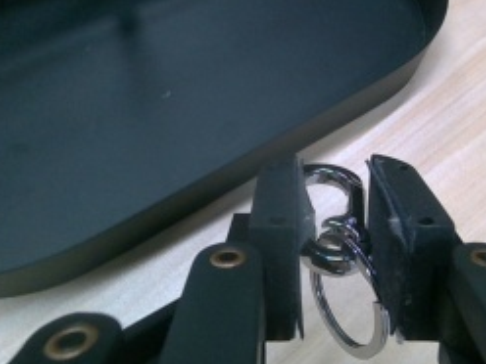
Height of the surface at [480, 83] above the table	0.0 cm
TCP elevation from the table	7.0 cm
